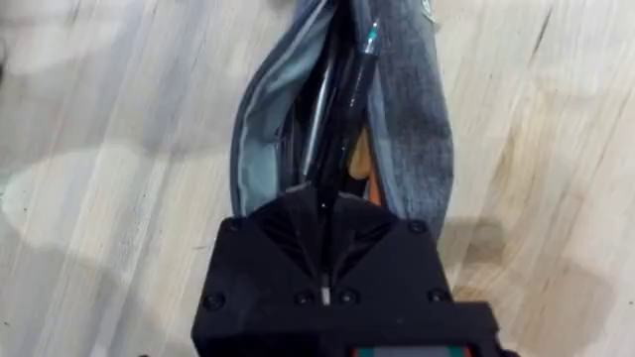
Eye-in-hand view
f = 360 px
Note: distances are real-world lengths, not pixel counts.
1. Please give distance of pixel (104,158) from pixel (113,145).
1.2 centimeters
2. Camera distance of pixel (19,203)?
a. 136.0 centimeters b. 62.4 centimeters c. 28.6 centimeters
c
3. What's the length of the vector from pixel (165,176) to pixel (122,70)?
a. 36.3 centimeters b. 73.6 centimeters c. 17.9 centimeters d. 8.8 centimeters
d
